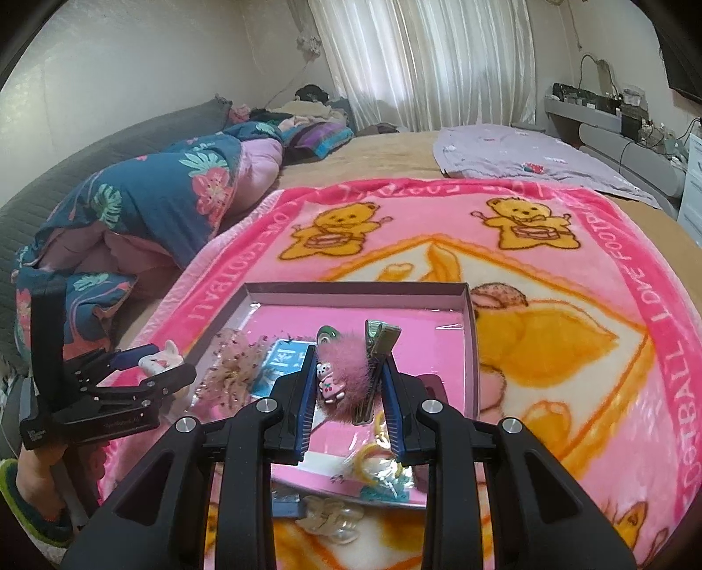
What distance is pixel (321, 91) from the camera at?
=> Somewhere near 2133 mm.
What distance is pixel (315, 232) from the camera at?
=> Somewhere near 533 mm.
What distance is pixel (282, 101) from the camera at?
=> Somewhere near 2177 mm.
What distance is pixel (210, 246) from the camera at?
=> Somewhere near 531 mm.
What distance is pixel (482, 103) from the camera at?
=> Somewhere near 1876 mm.
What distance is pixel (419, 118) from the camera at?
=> Somewhere near 2136 mm.
